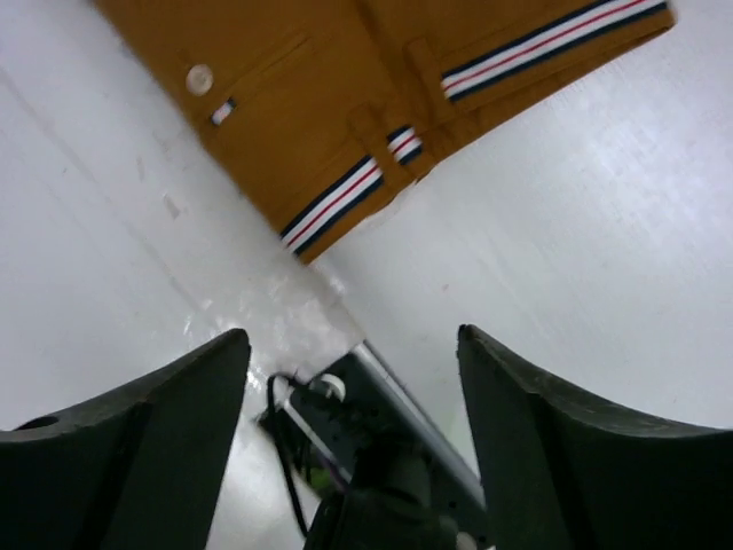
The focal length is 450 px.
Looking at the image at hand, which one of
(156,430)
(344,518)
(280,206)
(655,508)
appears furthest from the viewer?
(280,206)

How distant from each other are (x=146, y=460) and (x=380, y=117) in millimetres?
224

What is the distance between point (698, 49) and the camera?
0.869ft

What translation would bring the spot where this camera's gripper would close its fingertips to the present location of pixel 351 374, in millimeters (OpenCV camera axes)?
(-9, 56, 209)

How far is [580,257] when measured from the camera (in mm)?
306

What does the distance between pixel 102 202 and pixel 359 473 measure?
287mm

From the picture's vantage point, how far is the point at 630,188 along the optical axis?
0.29m

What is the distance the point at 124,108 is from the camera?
0.33 meters

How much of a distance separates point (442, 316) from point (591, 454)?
0.897ft

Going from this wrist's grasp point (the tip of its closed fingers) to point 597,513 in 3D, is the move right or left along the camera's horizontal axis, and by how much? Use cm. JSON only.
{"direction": "right", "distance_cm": 3.7}

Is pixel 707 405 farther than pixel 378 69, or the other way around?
pixel 707 405

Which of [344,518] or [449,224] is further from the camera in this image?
[449,224]

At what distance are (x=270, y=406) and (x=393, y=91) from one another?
26.1 cm

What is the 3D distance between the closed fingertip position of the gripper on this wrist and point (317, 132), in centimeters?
16.1

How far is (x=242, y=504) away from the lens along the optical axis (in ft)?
1.33

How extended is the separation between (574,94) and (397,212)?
0.13m

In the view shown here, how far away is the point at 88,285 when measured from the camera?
37.6 centimetres

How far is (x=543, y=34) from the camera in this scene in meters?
0.26

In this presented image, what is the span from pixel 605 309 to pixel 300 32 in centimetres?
26.7

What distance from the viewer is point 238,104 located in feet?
0.89

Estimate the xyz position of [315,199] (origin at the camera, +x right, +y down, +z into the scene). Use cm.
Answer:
(-3.2, -4.7, 27.4)

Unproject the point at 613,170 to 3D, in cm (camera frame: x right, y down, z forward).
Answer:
(15.7, -7.0, 28.9)

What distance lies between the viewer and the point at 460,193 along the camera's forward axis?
1.013ft

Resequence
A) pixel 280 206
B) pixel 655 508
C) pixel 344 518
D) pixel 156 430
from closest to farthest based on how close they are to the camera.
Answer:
pixel 655 508
pixel 156 430
pixel 344 518
pixel 280 206

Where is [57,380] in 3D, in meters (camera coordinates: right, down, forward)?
(-0.281, 0.093, 0.405)

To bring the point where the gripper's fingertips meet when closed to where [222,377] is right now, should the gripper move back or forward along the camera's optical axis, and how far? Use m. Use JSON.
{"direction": "back", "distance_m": 0.027}

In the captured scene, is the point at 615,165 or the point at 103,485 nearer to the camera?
the point at 103,485
